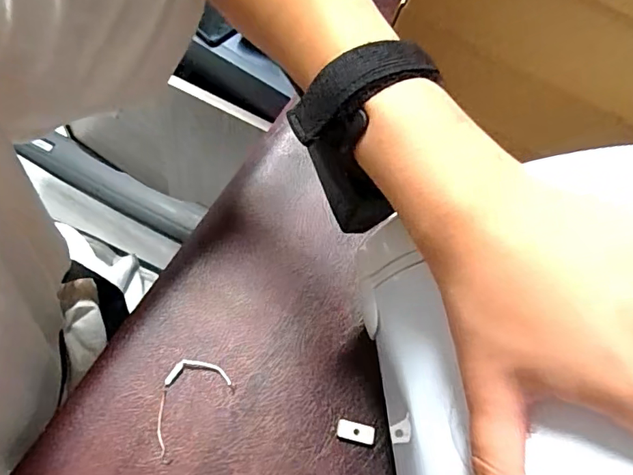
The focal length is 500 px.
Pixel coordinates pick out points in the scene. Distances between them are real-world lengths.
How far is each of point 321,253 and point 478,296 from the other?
229 millimetres

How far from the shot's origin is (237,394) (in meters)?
0.37

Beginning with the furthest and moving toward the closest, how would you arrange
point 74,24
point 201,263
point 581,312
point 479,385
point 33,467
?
point 201,263 > point 33,467 > point 74,24 > point 479,385 > point 581,312

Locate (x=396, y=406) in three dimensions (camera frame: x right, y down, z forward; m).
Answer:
(0.056, 0.123, 0.379)

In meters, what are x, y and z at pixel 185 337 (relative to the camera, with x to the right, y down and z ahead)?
(-0.102, 0.078, 0.378)

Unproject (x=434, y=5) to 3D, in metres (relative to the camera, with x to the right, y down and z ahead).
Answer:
(0.080, -0.162, 0.356)

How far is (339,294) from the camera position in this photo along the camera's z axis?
0.41m

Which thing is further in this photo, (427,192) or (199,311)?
(199,311)

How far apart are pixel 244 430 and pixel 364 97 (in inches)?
10.04

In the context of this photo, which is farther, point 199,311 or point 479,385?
point 199,311

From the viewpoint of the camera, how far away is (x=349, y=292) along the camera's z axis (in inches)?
16.26

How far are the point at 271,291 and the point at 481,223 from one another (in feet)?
0.77

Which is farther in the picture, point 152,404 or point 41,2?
point 152,404

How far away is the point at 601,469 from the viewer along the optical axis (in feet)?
0.67

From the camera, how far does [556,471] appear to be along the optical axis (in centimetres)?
21.1

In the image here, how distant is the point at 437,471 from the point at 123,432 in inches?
8.54

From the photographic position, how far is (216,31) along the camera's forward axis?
632 millimetres

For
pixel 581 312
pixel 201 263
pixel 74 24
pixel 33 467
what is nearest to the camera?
pixel 581 312

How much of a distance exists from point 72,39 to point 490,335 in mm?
240

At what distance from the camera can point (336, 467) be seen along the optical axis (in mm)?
362

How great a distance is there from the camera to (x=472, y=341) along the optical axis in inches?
8.22

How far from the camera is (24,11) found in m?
0.21

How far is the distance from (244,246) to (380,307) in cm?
15.6
